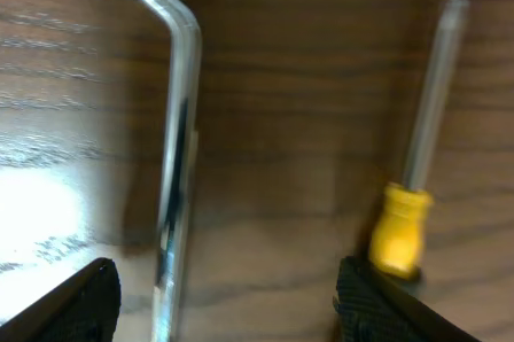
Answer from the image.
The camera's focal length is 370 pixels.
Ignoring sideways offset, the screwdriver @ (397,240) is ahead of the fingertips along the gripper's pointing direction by 1.1 cm.
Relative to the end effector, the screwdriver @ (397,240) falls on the right.
